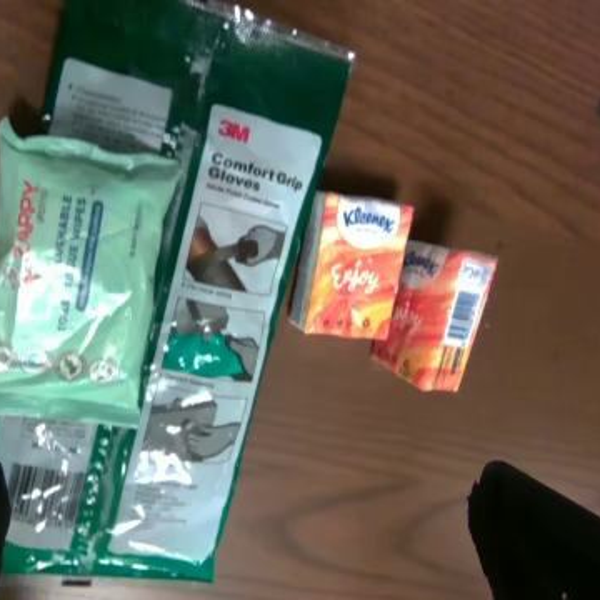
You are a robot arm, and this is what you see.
### If this photo were mirrored side-to-side, on which side of centre would the barcode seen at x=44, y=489 be: left or right?
A. right B. left
A.

### Someone told to hand over the left one of the green glove pack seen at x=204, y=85 and the barcode, as seen in this photo, gives the green glove pack. Was that wrong?
A. no B. yes
B.

### If the camera were level and pointing due north, would the green glove pack be toward the west or east?
A. east B. west
B.

